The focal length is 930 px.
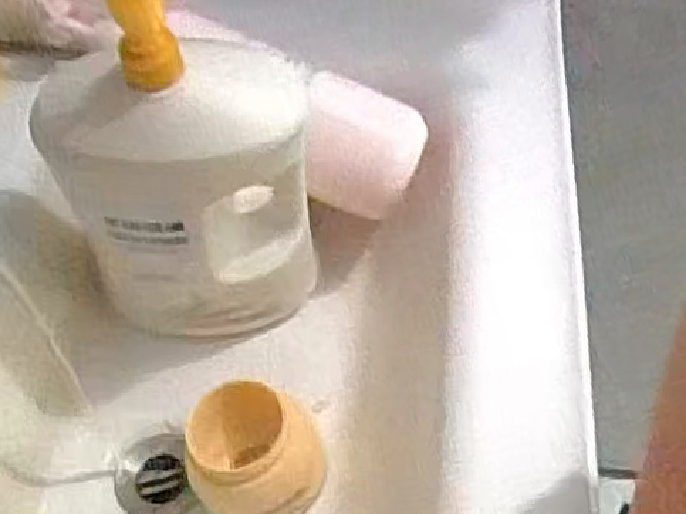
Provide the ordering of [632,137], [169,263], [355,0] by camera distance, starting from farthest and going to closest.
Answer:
[632,137] → [355,0] → [169,263]

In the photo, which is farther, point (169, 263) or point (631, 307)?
point (631, 307)

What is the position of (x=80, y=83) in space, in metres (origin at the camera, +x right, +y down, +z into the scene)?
(-0.135, -0.089, 0.467)

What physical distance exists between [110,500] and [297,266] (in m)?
0.188

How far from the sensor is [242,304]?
24.24 inches

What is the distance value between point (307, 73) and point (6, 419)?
0.934ft

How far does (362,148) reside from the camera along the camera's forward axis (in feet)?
1.882

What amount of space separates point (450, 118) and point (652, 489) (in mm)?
329

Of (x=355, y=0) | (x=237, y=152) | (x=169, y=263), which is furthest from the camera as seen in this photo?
(x=355, y=0)

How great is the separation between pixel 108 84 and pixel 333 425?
0.259 meters

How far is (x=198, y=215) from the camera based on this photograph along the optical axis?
0.524 m

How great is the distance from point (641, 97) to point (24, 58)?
1.724 ft

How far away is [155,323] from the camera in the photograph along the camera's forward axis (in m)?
0.631

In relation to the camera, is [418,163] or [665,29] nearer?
[418,163]

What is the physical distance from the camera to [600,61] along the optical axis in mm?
784

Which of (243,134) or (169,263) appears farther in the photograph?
(169,263)

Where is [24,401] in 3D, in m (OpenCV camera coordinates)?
(-0.198, 0.089, 0.578)

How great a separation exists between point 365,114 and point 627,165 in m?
0.381

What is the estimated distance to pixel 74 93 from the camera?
46.7 cm

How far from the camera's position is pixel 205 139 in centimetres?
47.8

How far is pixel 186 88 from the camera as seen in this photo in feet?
1.550

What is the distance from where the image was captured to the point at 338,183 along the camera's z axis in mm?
593

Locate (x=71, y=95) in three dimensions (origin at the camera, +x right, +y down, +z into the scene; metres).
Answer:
(-0.139, -0.083, 0.466)
